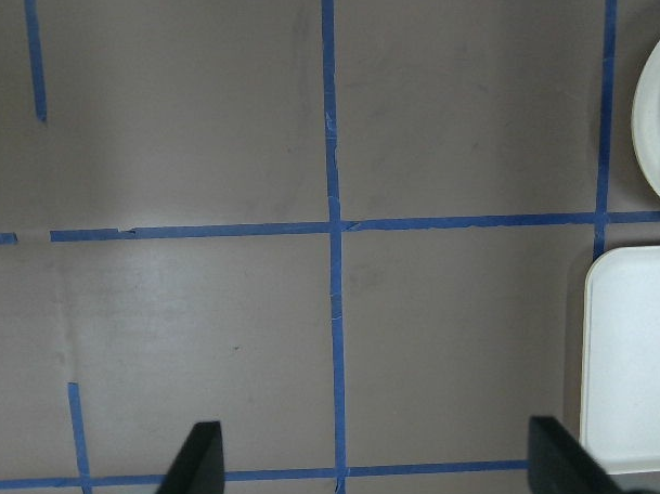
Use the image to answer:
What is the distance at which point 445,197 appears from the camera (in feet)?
1.451

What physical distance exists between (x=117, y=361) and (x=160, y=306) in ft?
0.222

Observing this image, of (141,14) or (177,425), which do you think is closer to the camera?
(141,14)

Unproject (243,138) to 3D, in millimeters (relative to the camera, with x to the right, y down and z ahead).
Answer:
(-74, -93, 432)

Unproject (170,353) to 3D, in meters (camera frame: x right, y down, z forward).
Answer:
(-0.146, 0.098, 0.464)

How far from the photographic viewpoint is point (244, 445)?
48.0 centimetres

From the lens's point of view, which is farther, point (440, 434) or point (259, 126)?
point (440, 434)

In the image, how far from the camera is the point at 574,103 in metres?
0.430

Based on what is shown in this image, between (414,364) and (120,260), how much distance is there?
0.282 meters

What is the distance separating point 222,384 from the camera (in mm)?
469

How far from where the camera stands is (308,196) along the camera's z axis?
1.447ft

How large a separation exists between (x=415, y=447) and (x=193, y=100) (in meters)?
0.377

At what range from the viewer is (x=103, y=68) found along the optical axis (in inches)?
16.60

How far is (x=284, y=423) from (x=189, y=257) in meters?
0.180

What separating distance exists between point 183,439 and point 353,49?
38.6 centimetres

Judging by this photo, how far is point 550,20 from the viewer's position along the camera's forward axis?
0.418m

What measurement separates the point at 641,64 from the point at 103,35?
17.80 inches

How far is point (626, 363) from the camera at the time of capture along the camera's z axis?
1.534 ft

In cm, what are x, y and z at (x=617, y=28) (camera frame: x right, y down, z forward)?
(24.2, -18.4, 42.0)

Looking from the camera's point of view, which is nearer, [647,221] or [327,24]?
[327,24]

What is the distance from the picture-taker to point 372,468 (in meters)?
0.485
